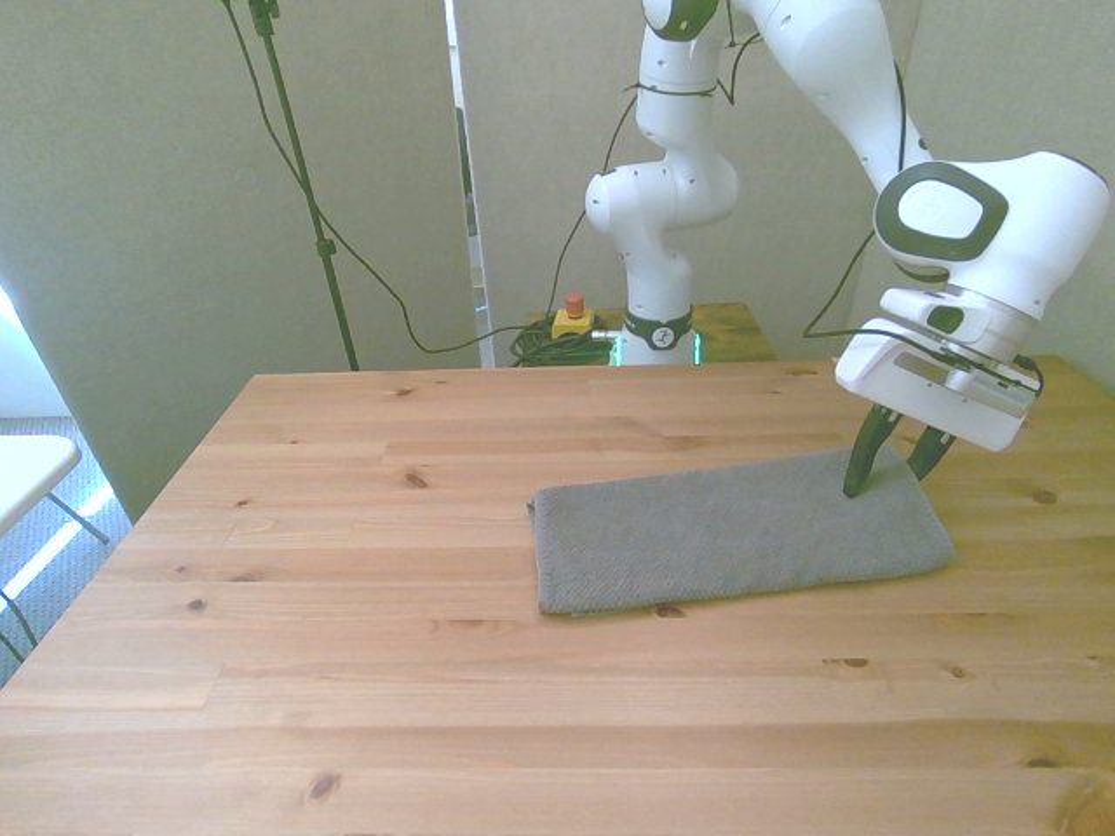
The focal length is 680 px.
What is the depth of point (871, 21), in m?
0.659
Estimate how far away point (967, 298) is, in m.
0.611
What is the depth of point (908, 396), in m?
0.642
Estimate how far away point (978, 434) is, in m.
0.667
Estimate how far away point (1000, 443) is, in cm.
67.4
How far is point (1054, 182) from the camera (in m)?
0.574
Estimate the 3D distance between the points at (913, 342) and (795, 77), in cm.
31.0
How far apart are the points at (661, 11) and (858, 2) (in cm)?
22.3
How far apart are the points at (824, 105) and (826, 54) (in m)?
0.066
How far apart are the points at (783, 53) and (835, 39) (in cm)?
5.4
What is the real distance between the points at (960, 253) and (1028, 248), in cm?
5.0
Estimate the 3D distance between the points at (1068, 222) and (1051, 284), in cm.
5.3
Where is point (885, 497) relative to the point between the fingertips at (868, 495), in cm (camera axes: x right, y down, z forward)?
2.3, 0.3, 1.0
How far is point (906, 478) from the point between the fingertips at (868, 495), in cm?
4.1
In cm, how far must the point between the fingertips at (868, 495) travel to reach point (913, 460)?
5.6
